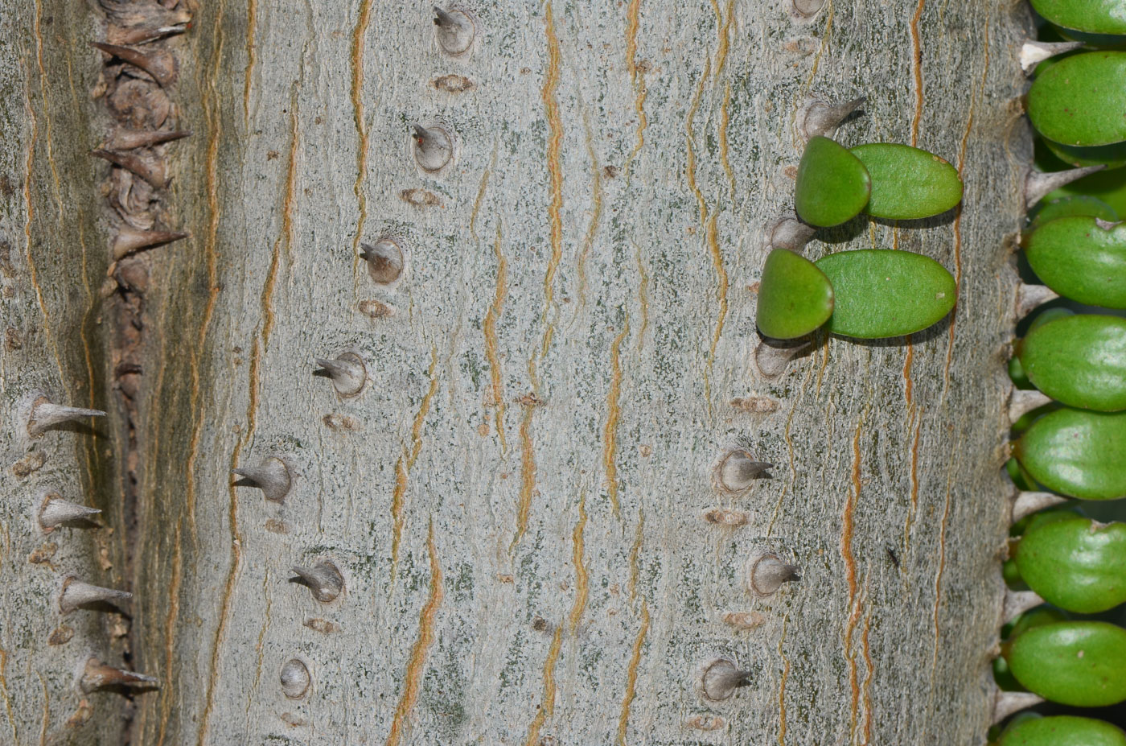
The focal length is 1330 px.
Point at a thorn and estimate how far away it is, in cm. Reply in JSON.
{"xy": [144, 61], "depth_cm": 24.8}
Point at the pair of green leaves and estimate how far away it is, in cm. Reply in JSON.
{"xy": [852, 294], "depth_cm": 22.7}
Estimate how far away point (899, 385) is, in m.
0.24
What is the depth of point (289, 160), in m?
0.24
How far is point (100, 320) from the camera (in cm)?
25.4
